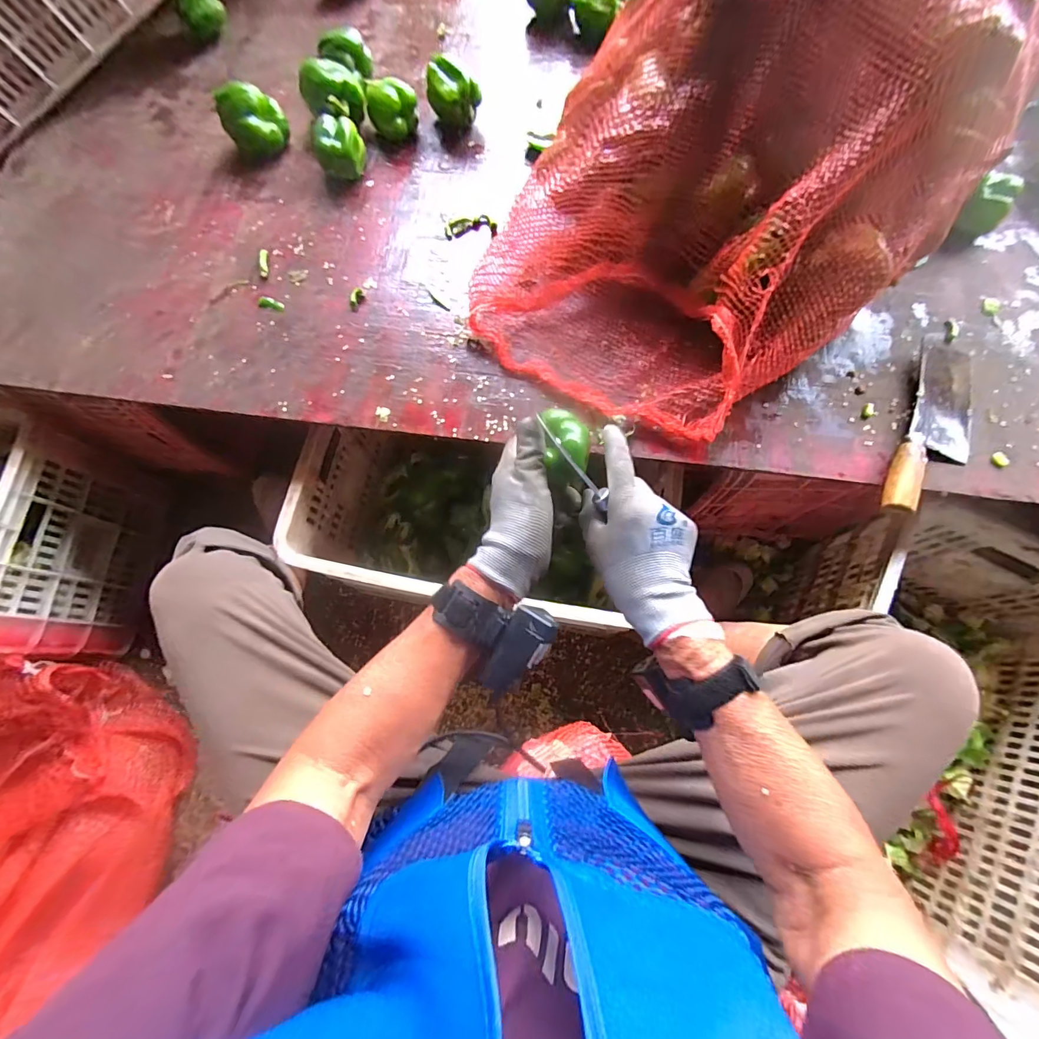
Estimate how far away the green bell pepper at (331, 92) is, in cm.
69.7
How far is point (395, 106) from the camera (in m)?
0.674
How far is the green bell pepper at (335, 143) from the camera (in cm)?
67.8
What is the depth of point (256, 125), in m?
0.657
